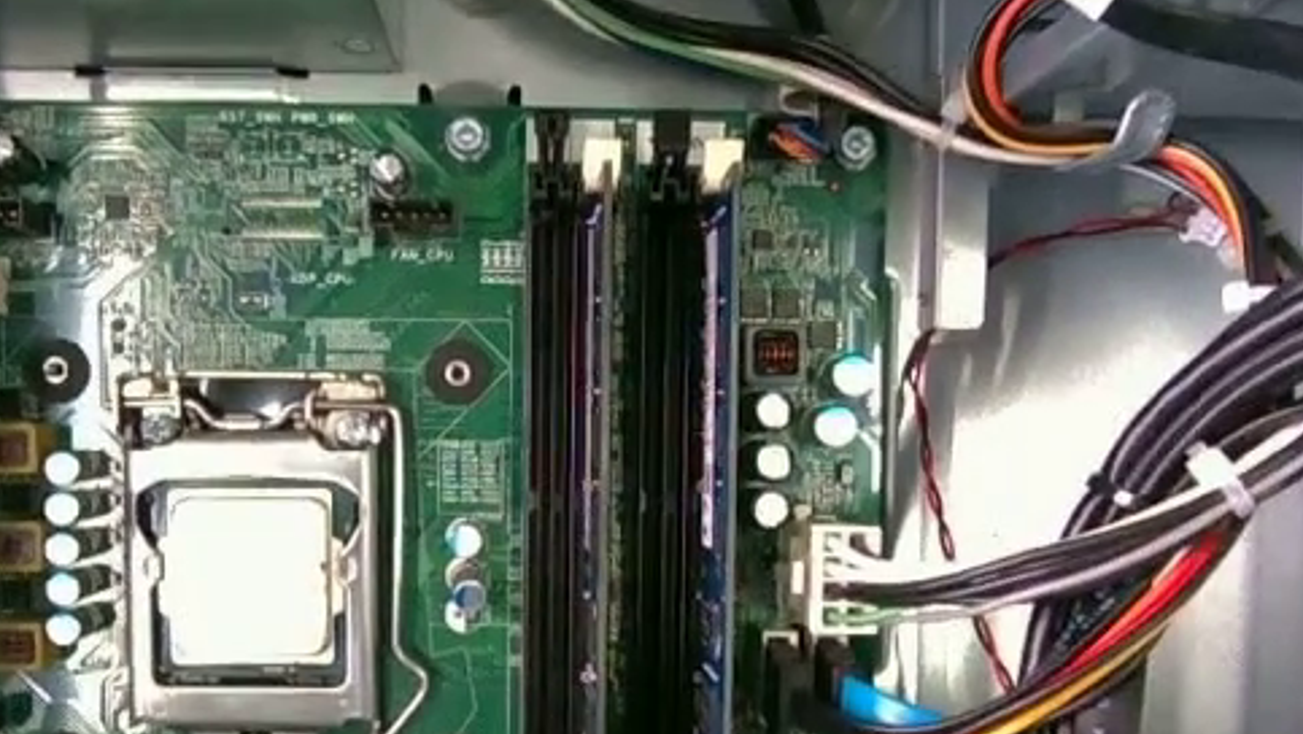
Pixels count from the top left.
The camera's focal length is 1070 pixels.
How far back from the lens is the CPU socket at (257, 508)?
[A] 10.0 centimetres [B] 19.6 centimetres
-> B
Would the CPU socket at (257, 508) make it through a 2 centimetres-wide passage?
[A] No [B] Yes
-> A
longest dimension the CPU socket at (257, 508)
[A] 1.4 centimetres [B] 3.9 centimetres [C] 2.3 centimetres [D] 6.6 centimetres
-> D
